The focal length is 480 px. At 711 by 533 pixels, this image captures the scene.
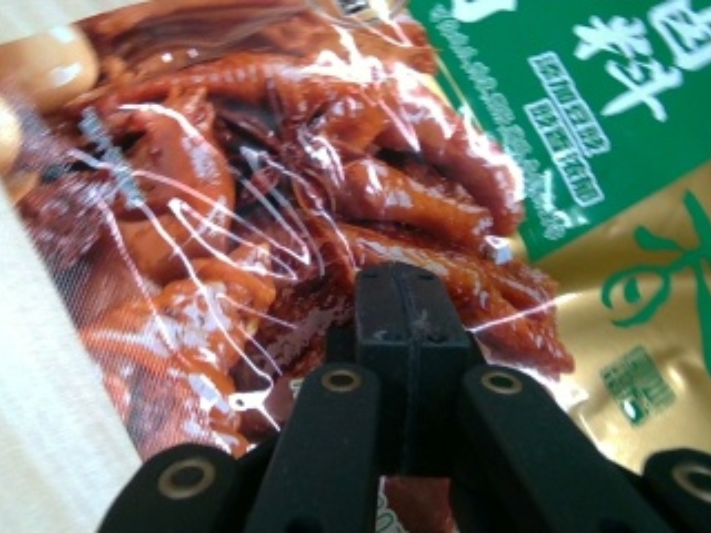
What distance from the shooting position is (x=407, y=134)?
4.24 inches

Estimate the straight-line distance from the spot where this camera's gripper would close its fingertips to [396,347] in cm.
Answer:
3.7

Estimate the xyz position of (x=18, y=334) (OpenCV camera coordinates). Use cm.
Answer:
(-7.5, 1.5, 10.4)

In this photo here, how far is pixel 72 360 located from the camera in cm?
10.4

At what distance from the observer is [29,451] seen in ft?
0.33

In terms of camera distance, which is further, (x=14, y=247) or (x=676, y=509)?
(x=14, y=247)

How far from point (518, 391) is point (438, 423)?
15 mm

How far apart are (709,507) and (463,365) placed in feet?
0.11

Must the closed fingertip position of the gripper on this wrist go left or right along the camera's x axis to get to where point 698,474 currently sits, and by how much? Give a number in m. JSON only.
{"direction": "right", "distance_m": 0.035}

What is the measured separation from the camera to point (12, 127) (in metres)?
0.10

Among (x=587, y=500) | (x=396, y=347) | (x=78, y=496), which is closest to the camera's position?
(x=587, y=500)

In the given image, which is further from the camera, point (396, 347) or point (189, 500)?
point (396, 347)

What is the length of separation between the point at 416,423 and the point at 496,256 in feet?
0.15

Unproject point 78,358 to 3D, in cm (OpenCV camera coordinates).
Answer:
(-6.1, 2.0, 10.4)

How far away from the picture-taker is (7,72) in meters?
0.10

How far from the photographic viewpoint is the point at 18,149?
0.312ft

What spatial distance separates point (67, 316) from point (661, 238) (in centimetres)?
14.8

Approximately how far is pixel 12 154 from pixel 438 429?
4.00 inches

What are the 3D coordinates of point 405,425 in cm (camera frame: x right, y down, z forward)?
(0.8, 2.6, 7.8)

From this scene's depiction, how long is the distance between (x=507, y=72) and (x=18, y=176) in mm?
123

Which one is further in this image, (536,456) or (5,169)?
(5,169)

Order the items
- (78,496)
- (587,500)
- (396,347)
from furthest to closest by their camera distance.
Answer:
(78,496) > (396,347) > (587,500)

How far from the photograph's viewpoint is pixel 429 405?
0.08 meters

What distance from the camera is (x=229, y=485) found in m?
0.06

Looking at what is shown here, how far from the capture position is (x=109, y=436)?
0.10m

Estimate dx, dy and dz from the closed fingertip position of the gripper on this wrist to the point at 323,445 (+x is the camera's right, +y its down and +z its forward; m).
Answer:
(-0.010, 0.013, -0.054)

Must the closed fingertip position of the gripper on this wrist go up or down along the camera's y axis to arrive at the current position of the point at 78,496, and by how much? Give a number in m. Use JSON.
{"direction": "down", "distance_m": 0.039}
